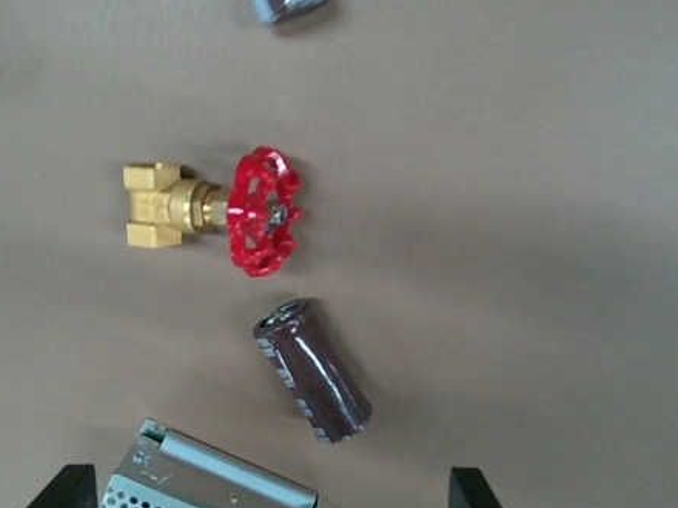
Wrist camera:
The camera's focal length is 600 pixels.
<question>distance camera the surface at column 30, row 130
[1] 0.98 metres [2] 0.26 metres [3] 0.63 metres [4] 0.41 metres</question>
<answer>[2] 0.26 metres</answer>
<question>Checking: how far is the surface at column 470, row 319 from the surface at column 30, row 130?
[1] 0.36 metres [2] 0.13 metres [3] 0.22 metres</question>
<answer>[3] 0.22 metres</answer>
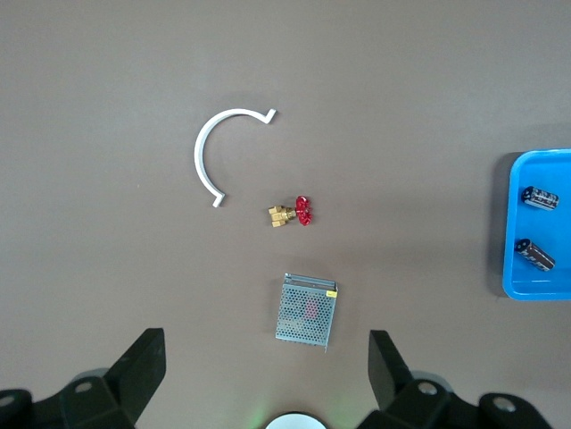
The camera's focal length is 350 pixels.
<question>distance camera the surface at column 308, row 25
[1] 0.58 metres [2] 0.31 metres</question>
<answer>[1] 0.58 metres</answer>
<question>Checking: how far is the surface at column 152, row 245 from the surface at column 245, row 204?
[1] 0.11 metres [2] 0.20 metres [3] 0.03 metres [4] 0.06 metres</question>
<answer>[2] 0.20 metres</answer>
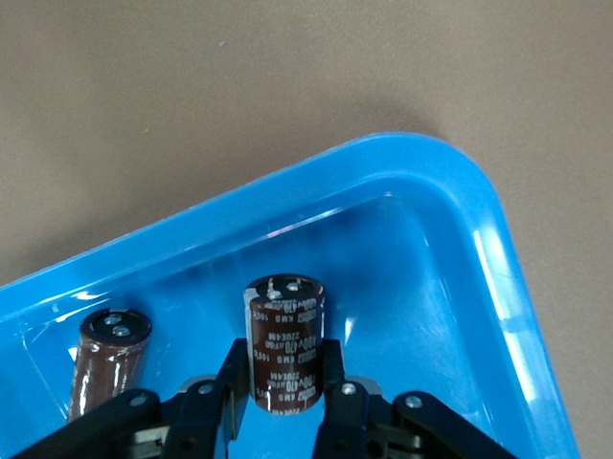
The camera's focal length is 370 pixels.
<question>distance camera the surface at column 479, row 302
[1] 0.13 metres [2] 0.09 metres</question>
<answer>[1] 0.13 metres</answer>
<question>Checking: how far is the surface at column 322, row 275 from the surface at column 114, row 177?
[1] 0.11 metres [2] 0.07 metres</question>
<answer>[1] 0.11 metres</answer>
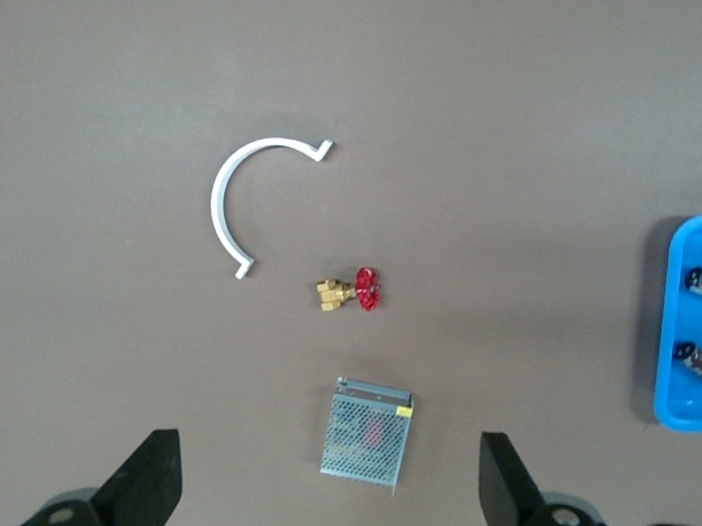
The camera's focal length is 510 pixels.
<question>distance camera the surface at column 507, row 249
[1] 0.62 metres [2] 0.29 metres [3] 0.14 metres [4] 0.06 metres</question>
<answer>[1] 0.62 metres</answer>
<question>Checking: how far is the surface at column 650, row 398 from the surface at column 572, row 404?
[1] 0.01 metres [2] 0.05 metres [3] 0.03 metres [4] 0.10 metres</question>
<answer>[4] 0.10 metres</answer>
